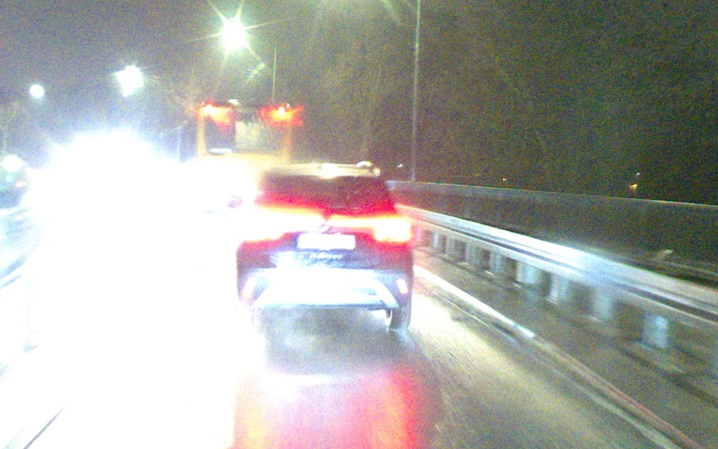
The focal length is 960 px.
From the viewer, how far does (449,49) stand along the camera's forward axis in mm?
43225

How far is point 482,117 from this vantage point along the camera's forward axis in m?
33.3

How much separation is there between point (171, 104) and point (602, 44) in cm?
3190

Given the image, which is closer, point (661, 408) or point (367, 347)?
point (661, 408)

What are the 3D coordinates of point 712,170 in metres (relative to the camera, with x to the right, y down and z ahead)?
(12.02, -1.76, 32.70)

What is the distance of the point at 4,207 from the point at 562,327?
531 cm

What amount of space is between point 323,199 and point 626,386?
2933mm

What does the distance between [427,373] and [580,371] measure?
1290 millimetres

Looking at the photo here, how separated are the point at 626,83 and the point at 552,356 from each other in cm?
2550

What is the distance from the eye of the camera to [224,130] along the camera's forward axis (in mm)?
24450

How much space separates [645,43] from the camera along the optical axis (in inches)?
1298

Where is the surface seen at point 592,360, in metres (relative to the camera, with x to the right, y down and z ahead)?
(1.81, 1.00, 7.50)

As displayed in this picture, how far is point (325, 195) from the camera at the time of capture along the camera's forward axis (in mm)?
8247

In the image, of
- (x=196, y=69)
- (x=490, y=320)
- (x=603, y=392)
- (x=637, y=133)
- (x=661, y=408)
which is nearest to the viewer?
(x=661, y=408)

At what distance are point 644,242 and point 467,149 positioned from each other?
16.5m

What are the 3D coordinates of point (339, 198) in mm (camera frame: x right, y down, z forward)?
(-164, -212, 8196)

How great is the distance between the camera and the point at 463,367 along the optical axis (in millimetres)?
7421

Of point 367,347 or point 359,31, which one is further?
point 359,31

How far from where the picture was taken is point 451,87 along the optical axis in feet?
110

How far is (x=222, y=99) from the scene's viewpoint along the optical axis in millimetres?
24330

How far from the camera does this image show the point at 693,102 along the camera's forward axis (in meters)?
31.4

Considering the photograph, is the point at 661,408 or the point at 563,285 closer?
the point at 661,408

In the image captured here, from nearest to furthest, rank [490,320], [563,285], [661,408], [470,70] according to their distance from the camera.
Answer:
[661,408]
[490,320]
[563,285]
[470,70]
